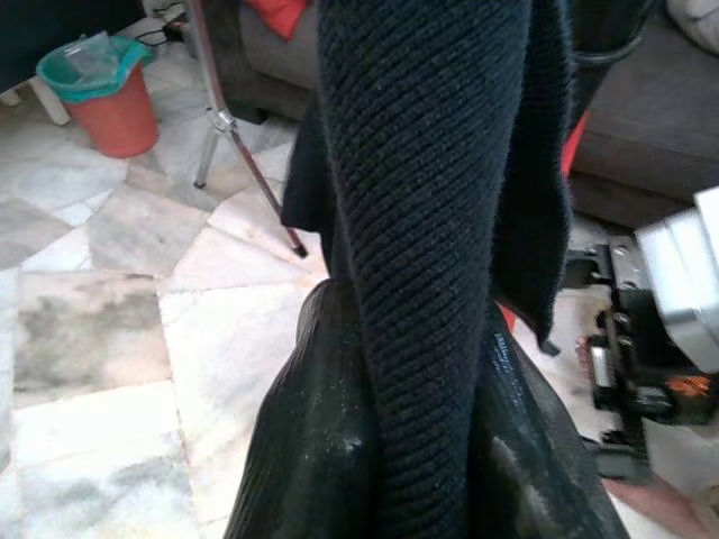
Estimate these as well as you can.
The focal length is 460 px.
1. What's the distance from my viewpoint to the surface at x=70, y=373?
968 mm.
2. Is the surface at x=257, y=18 more remote from the camera than the surface at x=21, y=359? True or false?
True.
3. What's the length of the vector from the surface at x=70, y=373 to the surface at x=257, y=18?
941 mm.
4. I'd like to know the distance between the surface at x=35, y=383 and the surface at x=21, y=359.
74 mm.
5. Between the surface at x=35, y=383 and the surface at x=226, y=239, which is at greater depth?
The surface at x=226, y=239.
